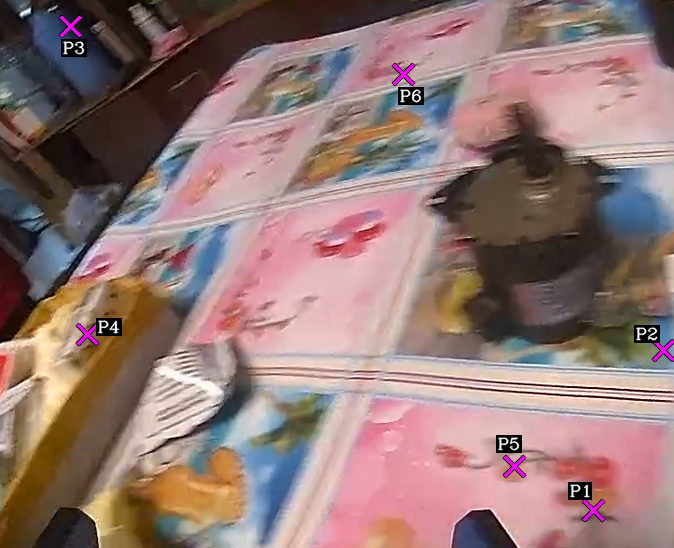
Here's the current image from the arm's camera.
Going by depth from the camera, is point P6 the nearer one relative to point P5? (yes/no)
no
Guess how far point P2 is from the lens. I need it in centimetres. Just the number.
18.9
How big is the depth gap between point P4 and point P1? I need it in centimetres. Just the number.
15.7
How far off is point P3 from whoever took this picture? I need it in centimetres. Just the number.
154.5
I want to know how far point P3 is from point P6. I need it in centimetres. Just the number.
152.7
